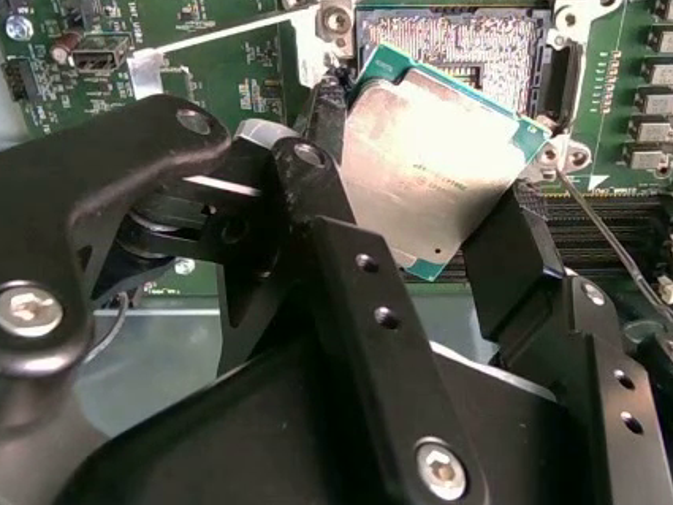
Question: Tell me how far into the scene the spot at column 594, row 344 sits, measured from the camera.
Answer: 9.9 cm

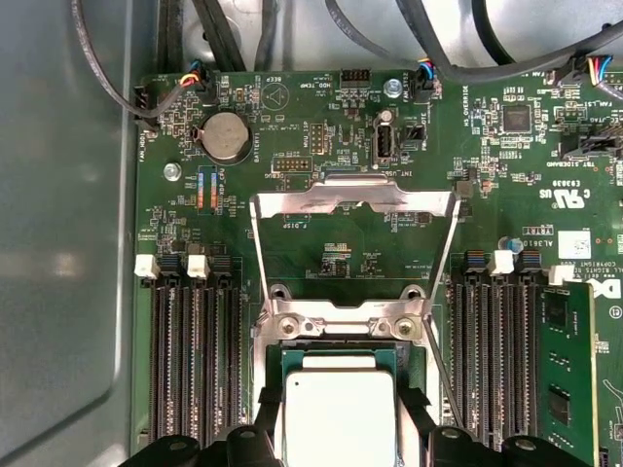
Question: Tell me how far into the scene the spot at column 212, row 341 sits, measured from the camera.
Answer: 15.9 cm

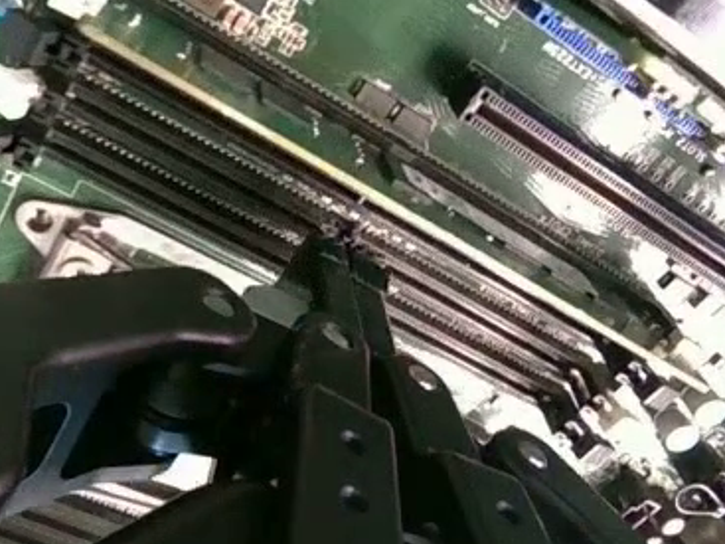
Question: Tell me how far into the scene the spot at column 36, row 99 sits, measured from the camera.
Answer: 13.0 cm

